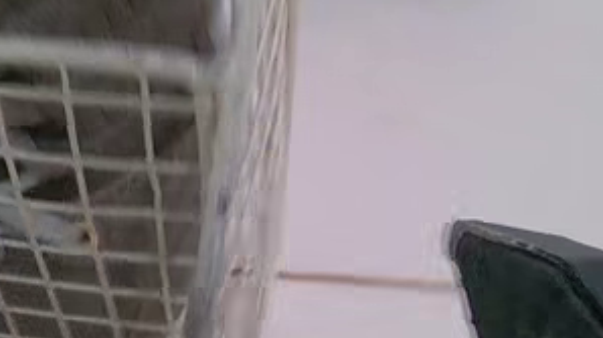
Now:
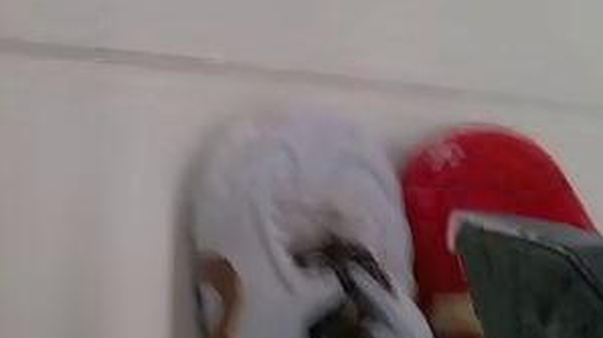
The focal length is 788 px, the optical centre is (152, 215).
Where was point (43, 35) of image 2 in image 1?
hidden
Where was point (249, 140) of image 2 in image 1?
out of view
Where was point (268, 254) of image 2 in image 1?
out of view
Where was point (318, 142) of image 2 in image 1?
out of view
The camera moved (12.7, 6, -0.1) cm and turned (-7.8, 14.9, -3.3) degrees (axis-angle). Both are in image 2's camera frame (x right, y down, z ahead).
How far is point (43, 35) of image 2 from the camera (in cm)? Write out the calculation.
Same point in image 1: hidden, so can't triangulate
Depth by eye: about 32.8 cm
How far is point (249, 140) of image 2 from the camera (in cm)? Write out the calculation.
Same point in image 1: out of view, so can't triangulate
Depth by eye: about 28.6 cm
